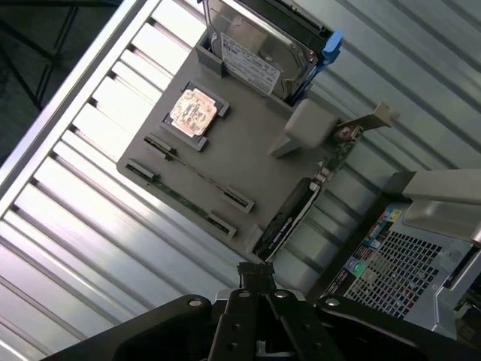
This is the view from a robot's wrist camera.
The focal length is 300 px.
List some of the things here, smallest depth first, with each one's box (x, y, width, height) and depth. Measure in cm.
- computer processor: [203, 0, 130, 103]; 22.5 cm
- computer processor: [170, 89, 47, 49]; 33.3 cm
- gray plastic tray: [117, 46, 211, 208]; 34.7 cm

